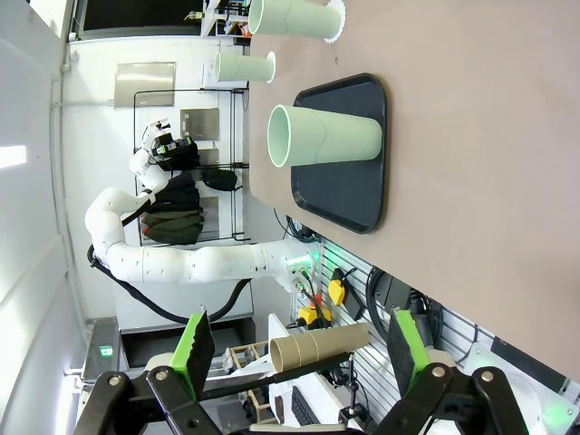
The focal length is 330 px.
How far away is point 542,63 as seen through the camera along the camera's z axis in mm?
220

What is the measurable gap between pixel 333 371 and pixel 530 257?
80.7 cm

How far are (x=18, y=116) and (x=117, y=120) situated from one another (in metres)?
1.482

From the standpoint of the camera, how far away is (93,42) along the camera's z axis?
11.156ft

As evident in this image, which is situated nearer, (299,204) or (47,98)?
(299,204)

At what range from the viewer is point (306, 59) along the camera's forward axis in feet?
2.191

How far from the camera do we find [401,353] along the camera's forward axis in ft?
0.401

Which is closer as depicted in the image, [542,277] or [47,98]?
[542,277]

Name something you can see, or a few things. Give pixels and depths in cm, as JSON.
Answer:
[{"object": "tray cup", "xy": [326, 136], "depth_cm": 42.6}]

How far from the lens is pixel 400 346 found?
12.6cm

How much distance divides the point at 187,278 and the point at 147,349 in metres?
5.009

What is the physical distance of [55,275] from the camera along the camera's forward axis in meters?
3.302

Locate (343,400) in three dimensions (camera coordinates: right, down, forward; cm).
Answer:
(15.8, 52.9, 89.3)

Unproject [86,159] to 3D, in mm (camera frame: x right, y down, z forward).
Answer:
(-2759, -910, 3744)

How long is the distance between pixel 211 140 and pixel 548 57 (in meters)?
4.223

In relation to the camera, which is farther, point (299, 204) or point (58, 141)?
point (58, 141)

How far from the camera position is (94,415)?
7.6 cm

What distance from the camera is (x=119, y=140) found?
12.551ft
